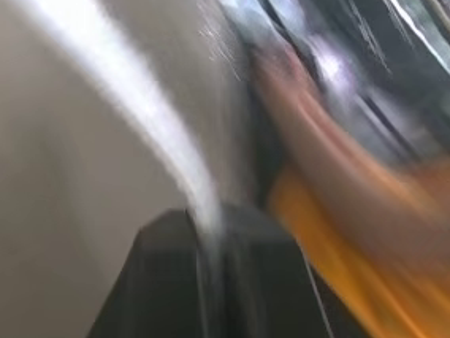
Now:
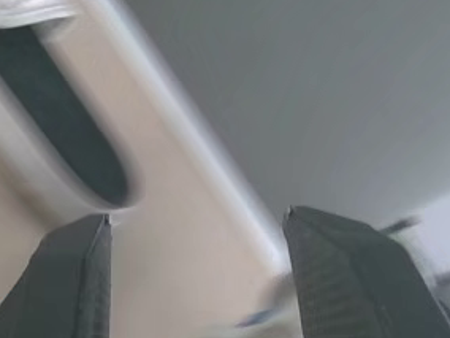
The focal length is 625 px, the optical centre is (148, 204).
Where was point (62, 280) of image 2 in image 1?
on the gripper
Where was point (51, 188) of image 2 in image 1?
out of view
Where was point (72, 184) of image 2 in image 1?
out of view
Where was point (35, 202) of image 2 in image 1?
out of view
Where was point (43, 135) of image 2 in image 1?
out of view
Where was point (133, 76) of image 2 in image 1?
out of view
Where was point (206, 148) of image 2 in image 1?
out of view
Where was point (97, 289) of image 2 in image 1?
on the gripper
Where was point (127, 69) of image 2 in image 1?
out of view
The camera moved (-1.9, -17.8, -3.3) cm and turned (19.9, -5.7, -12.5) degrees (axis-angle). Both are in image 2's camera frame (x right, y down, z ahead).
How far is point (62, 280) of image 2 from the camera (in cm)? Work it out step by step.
In image 1: it moves with the camera, so can't triangulate
Estimated depth ≈ 7.3 cm
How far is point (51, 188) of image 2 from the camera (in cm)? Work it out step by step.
In image 1: out of view, so can't triangulate
Estimated depth ≈ 30.1 cm
